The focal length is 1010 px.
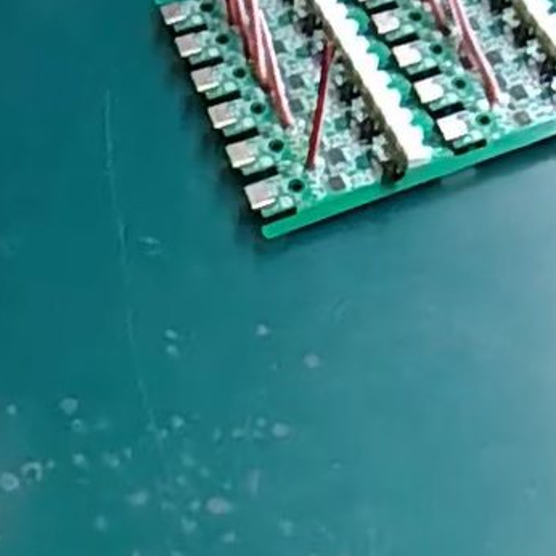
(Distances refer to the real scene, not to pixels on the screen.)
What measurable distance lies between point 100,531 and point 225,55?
0.494ft

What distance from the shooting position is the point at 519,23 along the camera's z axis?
320mm

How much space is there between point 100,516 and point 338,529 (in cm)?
6.0

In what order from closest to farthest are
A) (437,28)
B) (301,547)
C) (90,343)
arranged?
(301,547), (90,343), (437,28)

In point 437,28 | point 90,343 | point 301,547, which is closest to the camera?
point 301,547

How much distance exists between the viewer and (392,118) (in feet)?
0.997

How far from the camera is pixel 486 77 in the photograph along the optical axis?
314 mm

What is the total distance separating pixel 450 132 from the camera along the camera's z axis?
30.4 centimetres

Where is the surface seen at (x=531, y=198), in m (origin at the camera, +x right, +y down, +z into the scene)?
(0.078, -0.024, 0.306)

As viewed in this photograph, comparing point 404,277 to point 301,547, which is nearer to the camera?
point 301,547

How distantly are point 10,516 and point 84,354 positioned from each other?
47mm

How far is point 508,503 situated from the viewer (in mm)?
262

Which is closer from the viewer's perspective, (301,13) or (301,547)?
(301,547)

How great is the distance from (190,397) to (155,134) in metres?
0.092

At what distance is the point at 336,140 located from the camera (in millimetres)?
305

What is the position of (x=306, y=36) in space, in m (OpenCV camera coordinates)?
(0.009, -0.078, 0.322)

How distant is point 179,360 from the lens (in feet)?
0.925

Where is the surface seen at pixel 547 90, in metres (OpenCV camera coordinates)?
(0.084, -0.058, 0.309)

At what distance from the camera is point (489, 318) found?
0.938ft

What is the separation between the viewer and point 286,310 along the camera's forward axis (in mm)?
288

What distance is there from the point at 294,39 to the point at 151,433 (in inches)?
5.28

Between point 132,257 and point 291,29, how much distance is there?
93 mm

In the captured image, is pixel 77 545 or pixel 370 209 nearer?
pixel 77 545
